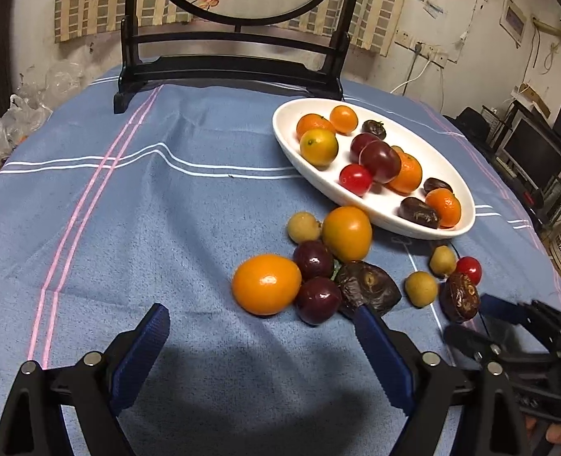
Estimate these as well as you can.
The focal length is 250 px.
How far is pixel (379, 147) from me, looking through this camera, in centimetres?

21.4

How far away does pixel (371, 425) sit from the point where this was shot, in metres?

0.105

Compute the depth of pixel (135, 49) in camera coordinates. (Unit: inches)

10.9

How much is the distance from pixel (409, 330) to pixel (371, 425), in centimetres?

7.4

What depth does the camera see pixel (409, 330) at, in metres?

0.153

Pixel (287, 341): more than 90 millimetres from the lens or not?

Yes.

